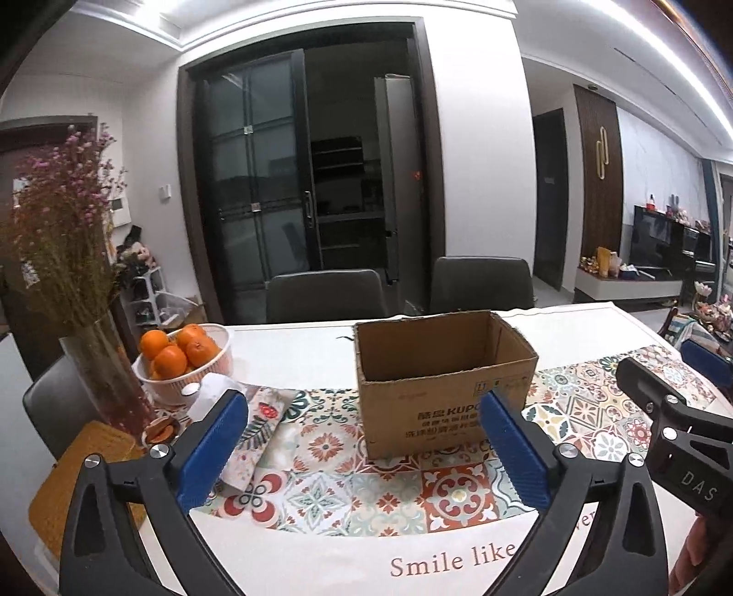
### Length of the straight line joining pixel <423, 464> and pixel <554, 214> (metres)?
3.394 m

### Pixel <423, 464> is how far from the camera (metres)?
0.350 m

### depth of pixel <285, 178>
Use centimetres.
147.4 cm

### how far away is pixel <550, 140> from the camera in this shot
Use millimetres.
2250 mm

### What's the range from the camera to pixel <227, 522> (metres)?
0.261 m

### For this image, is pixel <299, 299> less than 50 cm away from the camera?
nope

